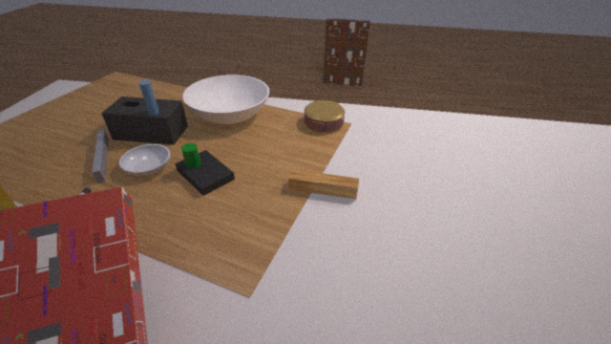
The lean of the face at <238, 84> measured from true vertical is 31°.
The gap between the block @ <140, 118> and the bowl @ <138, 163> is 3.1 centimetres.
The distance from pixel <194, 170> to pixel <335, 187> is 23.5 centimetres.
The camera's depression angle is 39°.
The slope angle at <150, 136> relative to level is 90°.
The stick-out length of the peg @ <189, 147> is 3.4 centimetres.
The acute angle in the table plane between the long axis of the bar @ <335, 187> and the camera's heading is 80°.
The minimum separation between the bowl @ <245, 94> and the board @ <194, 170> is 7.8 centimetres.
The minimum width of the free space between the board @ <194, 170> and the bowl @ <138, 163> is 1.2 centimetres.
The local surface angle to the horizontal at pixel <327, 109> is 0°.
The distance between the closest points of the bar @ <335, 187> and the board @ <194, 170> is 9.4 centimetres.
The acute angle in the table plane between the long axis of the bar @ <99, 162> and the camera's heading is 23°.
